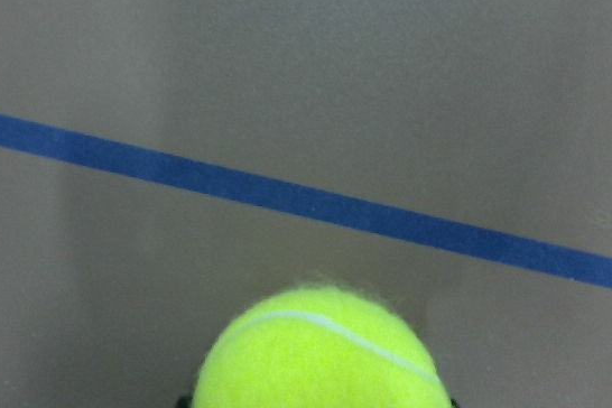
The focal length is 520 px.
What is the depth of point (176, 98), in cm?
16.6
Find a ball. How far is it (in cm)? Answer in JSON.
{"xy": [314, 346], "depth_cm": 13.6}
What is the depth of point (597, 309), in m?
0.174
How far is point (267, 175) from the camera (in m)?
0.168
